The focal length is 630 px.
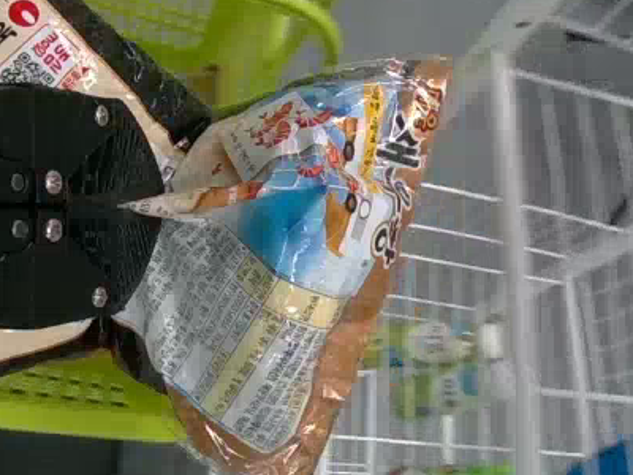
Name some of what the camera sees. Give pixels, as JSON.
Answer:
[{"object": "black-and-beige bag", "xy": [10, 24]}]

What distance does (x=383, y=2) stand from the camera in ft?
5.386

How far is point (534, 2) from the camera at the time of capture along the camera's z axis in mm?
293

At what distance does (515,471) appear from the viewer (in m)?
0.244

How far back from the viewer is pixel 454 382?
732mm
